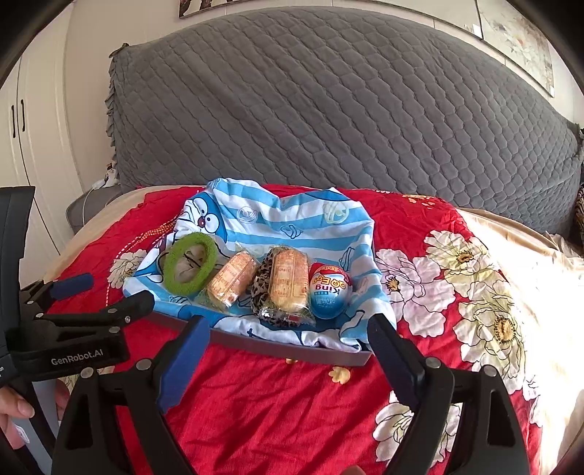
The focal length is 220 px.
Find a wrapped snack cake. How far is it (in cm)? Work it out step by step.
Location: (232, 280)
Edges: (220, 269), (244, 291)
Size in pixels = √((244 - 220)² + (291 - 269)²) = 33 px
Real size ≈ 3.9 cm
Depth = focal length × real size / size in pixels = 220 × 3.9 / 33 = 26.0 cm
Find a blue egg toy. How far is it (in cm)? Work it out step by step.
Location: (329, 292)
Edges: (330, 266), (330, 319)
Size in pixels = 319 - 266 = 53 px
Real size ≈ 5.8 cm
Depth = focal length × real size / size in pixels = 220 × 5.8 / 53 = 24.1 cm
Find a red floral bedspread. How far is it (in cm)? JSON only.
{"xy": [438, 292], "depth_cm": 25.4}
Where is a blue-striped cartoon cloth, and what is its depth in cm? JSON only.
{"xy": [292, 223], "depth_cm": 34.4}
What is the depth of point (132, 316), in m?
0.12
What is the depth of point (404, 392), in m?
0.07
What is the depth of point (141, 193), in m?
0.56
